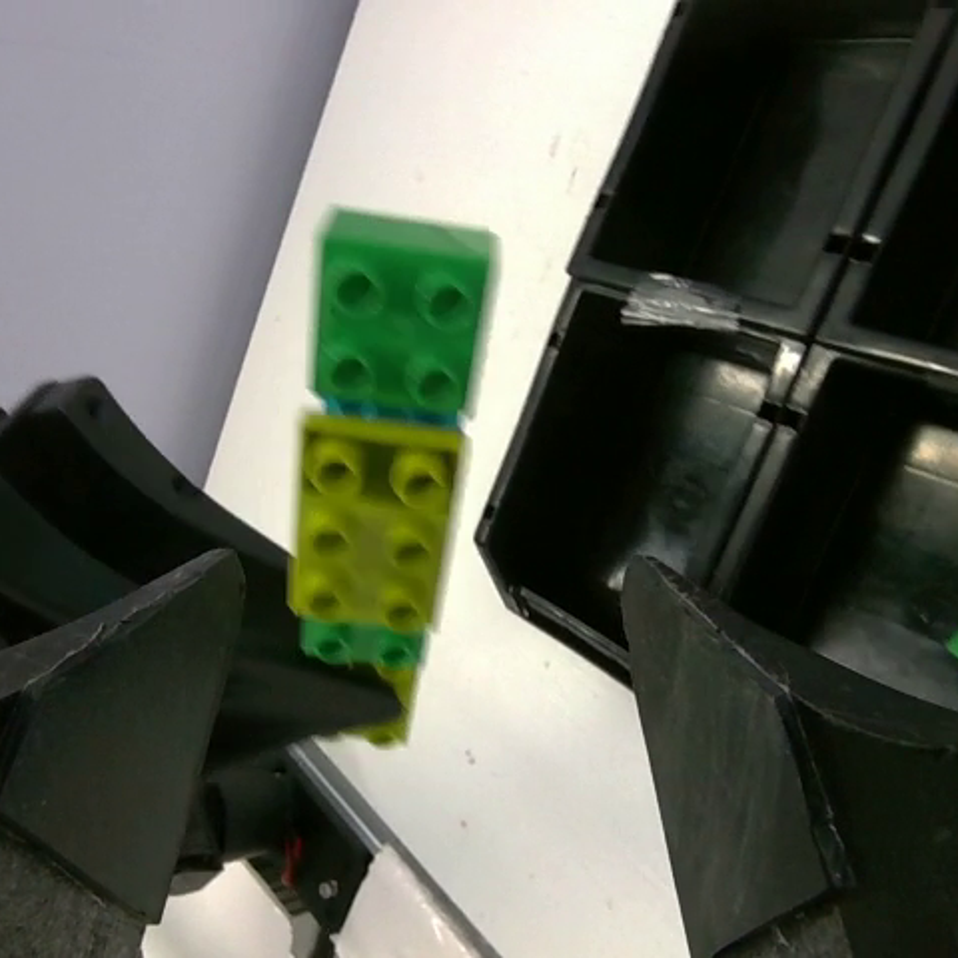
Question: Robot, is the green brick at pixel (x=404, y=284) under 0.03 meters from your finger tips?
Answer: No.

